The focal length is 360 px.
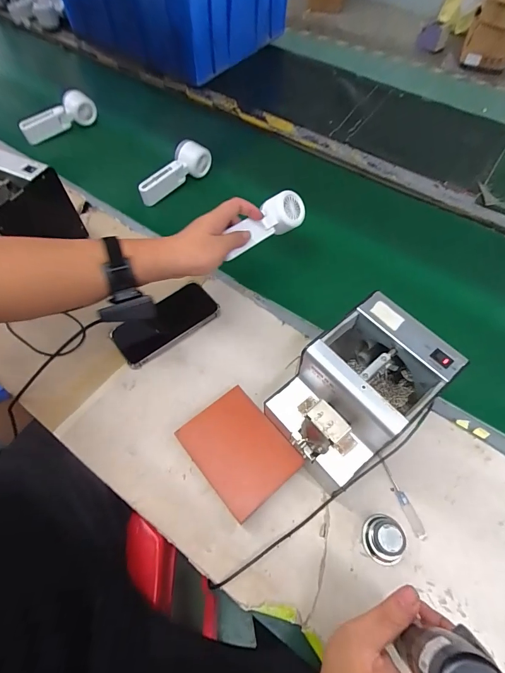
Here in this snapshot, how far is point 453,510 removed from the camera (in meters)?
0.441

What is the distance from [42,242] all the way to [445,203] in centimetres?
73.7

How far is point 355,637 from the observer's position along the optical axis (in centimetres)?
28.2

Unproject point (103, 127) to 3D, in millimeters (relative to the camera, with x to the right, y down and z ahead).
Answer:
(-391, -548, 937)

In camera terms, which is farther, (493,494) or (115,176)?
(115,176)

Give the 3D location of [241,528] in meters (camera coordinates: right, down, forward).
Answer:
(-0.013, 0.227, 0.423)

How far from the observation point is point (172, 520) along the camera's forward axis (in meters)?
0.426

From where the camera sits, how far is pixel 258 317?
568 millimetres

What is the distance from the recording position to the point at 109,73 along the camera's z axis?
1.096 m

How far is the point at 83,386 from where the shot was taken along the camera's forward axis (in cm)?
52.9

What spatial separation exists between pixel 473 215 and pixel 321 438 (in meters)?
0.610

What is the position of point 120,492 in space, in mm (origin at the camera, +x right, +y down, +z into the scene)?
(-162, 192, 441)

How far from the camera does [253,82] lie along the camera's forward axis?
3.131 feet

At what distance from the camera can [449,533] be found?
430 mm

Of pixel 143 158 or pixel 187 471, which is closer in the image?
pixel 187 471

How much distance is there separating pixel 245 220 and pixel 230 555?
0.439 m

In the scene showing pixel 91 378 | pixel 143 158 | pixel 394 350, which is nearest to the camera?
pixel 394 350

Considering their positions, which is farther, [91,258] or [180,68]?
[180,68]

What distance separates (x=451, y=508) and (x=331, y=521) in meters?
0.153

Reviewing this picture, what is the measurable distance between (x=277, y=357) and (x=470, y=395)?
35.9 centimetres

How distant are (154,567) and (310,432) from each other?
1.323 feet

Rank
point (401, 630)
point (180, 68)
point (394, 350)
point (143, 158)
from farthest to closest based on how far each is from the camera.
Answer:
point (180, 68) > point (143, 158) > point (394, 350) > point (401, 630)

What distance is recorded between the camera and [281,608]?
0.379m
